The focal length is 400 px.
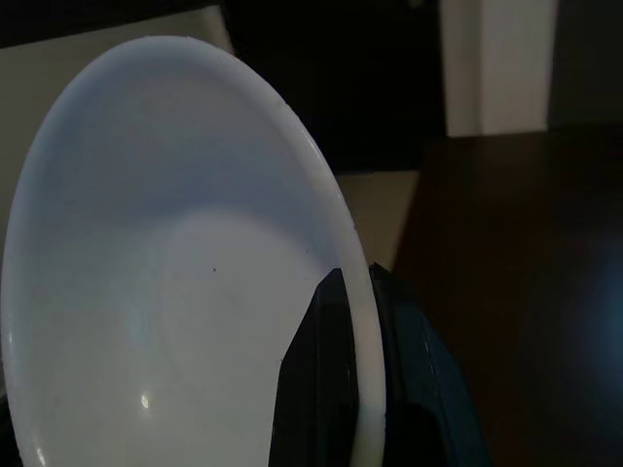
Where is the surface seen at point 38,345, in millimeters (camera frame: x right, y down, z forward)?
(-96, 41, 136)

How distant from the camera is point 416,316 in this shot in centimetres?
7.5

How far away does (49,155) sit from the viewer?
12.6 cm

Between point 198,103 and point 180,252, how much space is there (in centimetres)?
5.8

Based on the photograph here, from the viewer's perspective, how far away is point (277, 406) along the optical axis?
0.216 ft

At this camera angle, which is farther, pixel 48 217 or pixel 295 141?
pixel 48 217

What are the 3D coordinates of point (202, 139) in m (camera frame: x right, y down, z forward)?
(-0.033, -0.027, 0.119)

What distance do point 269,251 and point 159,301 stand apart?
2.11 inches

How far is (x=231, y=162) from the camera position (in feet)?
0.393

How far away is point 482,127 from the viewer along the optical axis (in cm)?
89.3

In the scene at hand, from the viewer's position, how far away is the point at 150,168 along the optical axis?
0.134 metres

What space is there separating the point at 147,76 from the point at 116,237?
6.6cm

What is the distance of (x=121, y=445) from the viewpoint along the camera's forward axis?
0.137m

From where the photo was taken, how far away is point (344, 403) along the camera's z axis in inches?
2.48

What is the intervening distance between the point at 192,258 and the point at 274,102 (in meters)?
0.081

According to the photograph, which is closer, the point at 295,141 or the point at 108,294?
the point at 295,141

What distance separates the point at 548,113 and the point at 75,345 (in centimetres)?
95.6

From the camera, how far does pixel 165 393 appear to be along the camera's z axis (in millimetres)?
142

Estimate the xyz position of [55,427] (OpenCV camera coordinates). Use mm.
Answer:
(-87, 68, 132)

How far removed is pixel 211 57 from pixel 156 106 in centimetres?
3.9

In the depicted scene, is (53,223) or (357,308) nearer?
(357,308)
